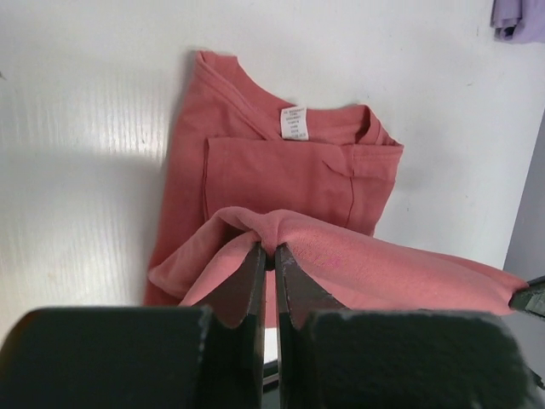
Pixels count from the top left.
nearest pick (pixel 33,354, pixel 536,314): pixel 33,354
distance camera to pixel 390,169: 38.6 centimeters
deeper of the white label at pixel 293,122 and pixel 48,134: the white label at pixel 293,122
